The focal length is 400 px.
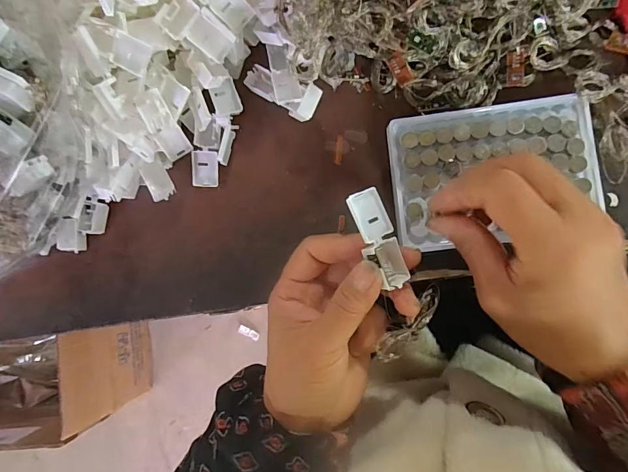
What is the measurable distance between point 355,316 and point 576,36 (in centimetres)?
24.6

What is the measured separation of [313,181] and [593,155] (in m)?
0.188

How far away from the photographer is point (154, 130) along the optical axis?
0.895 ft

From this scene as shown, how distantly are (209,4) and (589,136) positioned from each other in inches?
10.18

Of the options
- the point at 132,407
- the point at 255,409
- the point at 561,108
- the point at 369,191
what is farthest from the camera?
the point at 132,407

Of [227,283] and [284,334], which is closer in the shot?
[284,334]

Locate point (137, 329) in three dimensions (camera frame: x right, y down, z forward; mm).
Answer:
(-449, 237, 1005)

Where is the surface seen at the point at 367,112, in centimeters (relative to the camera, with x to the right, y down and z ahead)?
(4.0, -9.3, 29.6)

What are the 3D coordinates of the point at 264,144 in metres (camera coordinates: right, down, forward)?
(-0.039, -0.071, 0.308)

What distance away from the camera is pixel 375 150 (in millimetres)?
296

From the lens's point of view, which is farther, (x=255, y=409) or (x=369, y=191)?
(x=255, y=409)

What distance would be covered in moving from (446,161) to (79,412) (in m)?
0.867

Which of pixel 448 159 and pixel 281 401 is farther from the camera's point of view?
pixel 448 159

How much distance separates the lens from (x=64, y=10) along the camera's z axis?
249 mm

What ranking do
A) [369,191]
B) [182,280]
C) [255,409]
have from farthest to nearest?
[182,280], [255,409], [369,191]

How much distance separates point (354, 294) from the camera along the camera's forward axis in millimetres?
216

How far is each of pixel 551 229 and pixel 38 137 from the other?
309 mm

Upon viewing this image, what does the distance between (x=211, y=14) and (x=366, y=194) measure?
15.5 cm

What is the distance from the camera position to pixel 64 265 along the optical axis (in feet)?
1.070

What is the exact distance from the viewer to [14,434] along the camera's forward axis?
84.5cm

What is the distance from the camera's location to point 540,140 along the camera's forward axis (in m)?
0.262

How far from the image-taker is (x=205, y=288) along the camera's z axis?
314 mm

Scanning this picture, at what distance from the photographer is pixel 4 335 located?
0.330 metres
